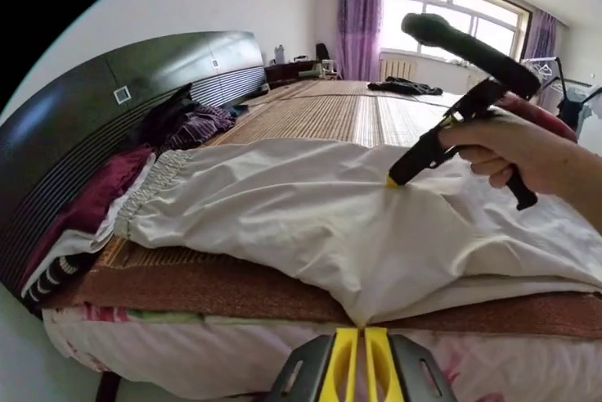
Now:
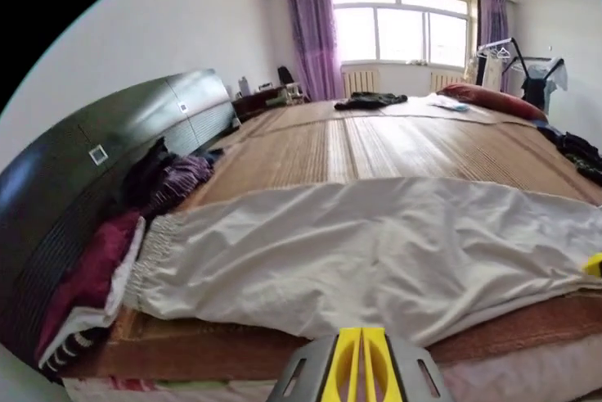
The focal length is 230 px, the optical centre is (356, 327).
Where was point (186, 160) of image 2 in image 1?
[209, 109]
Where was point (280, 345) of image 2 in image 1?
[273, 283]
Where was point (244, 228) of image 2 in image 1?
[256, 167]
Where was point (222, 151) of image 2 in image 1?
[246, 107]
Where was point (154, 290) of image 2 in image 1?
[146, 217]
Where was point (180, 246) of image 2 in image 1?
[184, 179]
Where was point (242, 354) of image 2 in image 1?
[227, 289]
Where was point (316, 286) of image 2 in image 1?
[326, 227]
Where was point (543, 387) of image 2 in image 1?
[548, 385]
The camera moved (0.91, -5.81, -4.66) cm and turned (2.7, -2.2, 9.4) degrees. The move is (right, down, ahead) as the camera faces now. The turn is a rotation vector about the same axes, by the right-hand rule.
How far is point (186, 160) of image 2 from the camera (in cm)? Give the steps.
In image 1: (209, 109)
Lens distortion: too large to triangulate
Depth ≈ 78.5 cm
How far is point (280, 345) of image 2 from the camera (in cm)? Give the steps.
In image 1: (273, 283)
Lens distortion: small
With the camera's turn undone = (273, 283) rotated by (-2.7, 2.2, -9.4) degrees = (278, 308)
Parallax in y = 308 - 345 = -37 px
Pixels from centre = 308 - 327 = -19 px
Depth = (focal length × move down - pixels from centre × move ahead) / parallax = (230 × (-5.81) - (-19) × (-4.66)) / (-37) = (-1336.3 - 88.54) / (-37) = -1424.84 / (-37) = 38.5 cm
